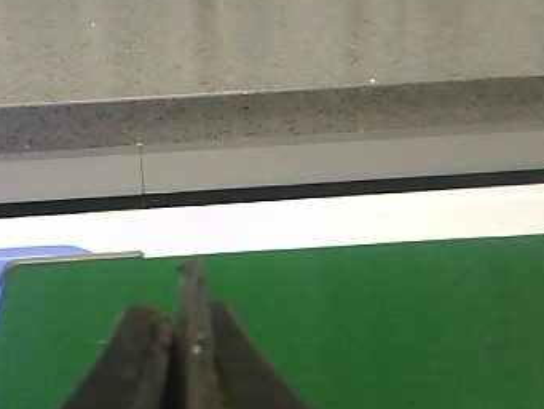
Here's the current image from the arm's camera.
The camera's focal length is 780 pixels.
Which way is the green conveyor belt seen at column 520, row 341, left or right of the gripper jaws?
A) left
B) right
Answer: B) right
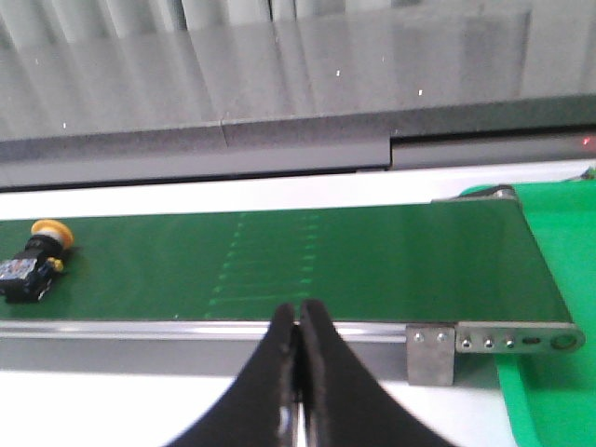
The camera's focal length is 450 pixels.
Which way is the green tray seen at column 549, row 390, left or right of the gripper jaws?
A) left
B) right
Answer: B) right
